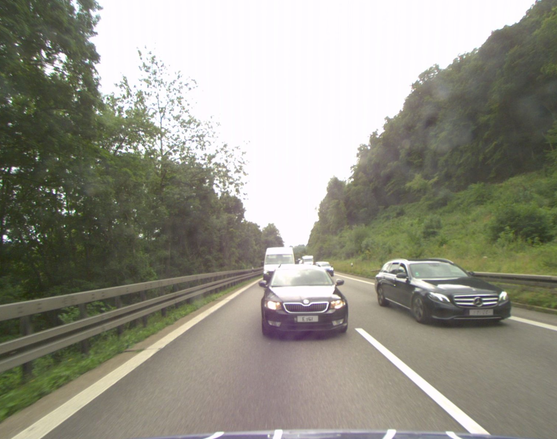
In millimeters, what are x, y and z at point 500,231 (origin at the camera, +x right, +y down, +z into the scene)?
(22589, 1304, 34166)

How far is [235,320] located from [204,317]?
139 cm

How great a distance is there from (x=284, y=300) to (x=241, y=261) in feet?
153

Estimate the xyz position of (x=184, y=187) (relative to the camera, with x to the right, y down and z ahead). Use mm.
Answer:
(-7031, -2255, 25567)

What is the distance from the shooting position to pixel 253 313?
10.4 metres

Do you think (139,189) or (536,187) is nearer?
(139,189)

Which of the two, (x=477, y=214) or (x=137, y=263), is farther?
(x=477, y=214)

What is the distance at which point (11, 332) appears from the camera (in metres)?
4.02

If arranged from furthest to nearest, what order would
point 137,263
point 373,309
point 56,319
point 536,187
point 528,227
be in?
point 536,187 → point 528,227 → point 137,263 → point 373,309 → point 56,319

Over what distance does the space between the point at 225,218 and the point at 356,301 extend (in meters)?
23.3

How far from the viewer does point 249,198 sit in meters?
26.1

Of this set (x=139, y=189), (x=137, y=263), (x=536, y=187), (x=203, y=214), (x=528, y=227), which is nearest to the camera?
(x=137, y=263)

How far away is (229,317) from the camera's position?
9.81 m

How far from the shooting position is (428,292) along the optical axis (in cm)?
853

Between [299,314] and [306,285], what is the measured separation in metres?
2.14

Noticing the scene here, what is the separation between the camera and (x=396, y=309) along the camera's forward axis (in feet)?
29.2

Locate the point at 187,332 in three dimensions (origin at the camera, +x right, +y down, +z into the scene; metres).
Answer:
(-2.25, 2.77, 7.90)

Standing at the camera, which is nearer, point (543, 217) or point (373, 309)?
point (373, 309)

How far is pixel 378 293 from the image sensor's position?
1052 cm

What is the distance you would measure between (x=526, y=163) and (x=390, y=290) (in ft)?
305

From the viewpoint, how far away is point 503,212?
1350 inches

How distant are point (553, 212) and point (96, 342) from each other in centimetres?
4550

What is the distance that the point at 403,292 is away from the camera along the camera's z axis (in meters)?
8.69
